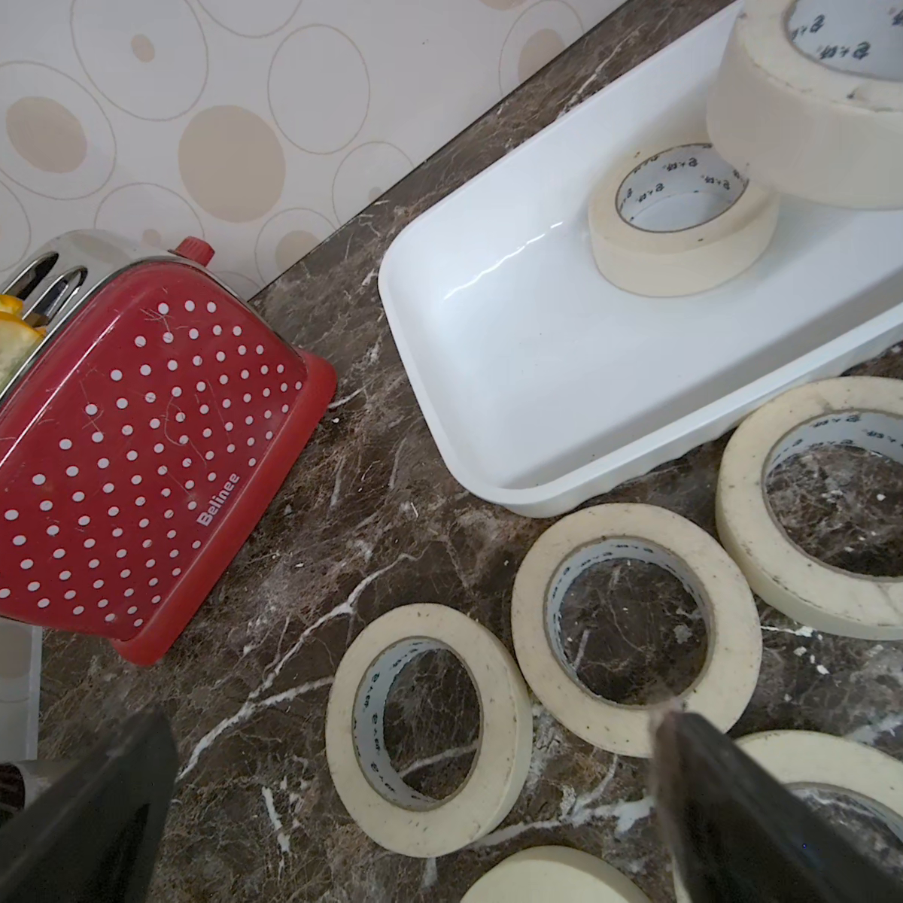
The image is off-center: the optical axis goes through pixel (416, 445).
Give the 3D coordinates of the tape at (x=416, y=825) relative to the camera origin, in metres, with the axis convention x forward, y left, z up. -> [0.257, -0.001, -0.178]
Taking the camera as the origin, where is the roll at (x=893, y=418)? Express it as x, y, z in metres along x forward, y left, z up. -> [0.243, -0.231, 0.015]
I need the 3D location of the red dotted toaster in the camera's coordinate frame (x forward, y left, z up). What is it in metres? -> [0.326, 0.202, -0.029]
